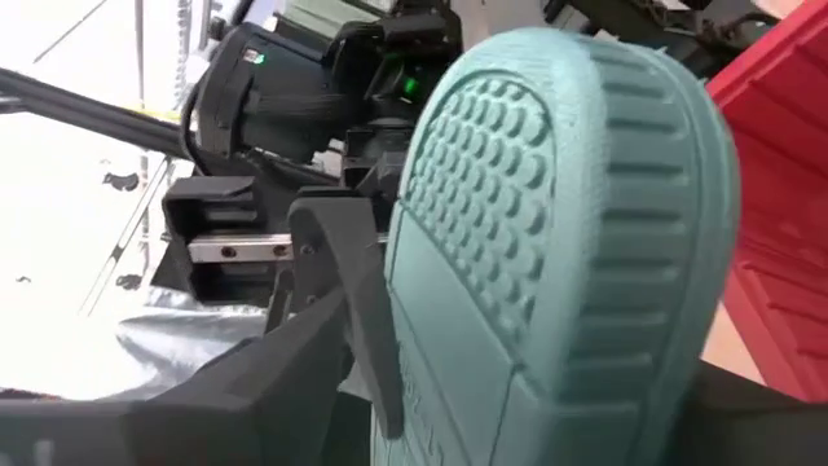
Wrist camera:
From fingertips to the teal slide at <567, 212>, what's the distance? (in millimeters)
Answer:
60 mm
